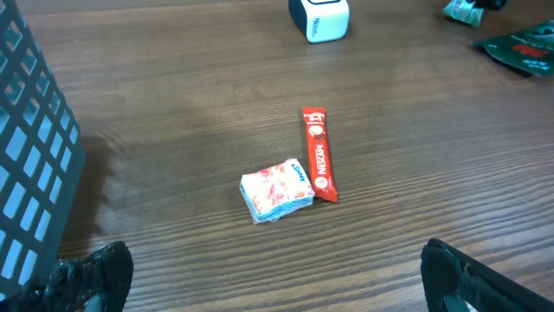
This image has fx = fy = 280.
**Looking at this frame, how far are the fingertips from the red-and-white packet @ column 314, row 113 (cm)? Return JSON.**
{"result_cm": 33.0}

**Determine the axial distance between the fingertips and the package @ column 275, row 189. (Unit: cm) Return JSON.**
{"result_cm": 18.7}

